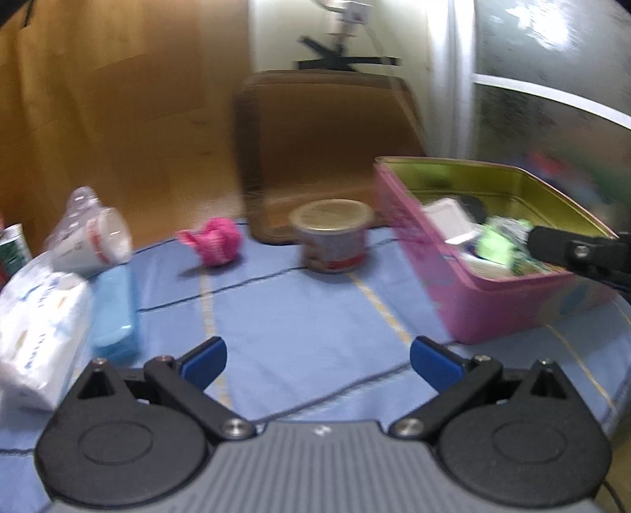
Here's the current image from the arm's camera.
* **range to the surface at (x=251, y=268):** 0.34 metres
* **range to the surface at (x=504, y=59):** 0.40 metres
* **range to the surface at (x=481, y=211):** 0.40 metres
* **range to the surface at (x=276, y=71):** 0.41 metres
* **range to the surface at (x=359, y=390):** 0.20 metres
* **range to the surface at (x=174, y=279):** 0.33 metres
